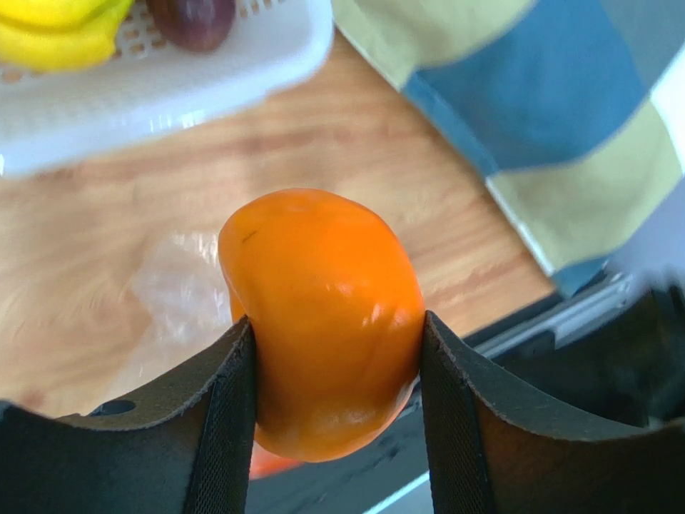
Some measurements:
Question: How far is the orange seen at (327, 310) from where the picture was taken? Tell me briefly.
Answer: The estimated depth of the orange seen at (327, 310) from the camera is 0.115 m.

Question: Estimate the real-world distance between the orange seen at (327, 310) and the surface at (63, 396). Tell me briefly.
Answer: The distance from the orange seen at (327, 310) to the surface at (63, 396) is 0.321 m.

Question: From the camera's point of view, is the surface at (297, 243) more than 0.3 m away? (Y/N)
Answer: N

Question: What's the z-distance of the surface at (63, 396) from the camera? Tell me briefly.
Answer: In this image, the depth of the surface at (63, 396) is roughly 0.344 m.

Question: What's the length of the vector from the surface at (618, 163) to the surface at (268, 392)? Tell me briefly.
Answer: The distance from the surface at (618, 163) to the surface at (268, 392) is 0.456 m.

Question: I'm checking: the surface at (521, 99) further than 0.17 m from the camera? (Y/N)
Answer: Y

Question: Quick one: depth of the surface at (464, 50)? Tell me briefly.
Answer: The surface at (464, 50) has a depth from the camera of 0.360 m.

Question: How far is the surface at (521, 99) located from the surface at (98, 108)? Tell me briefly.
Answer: The surface at (521, 99) and the surface at (98, 108) are 0.322 m apart.

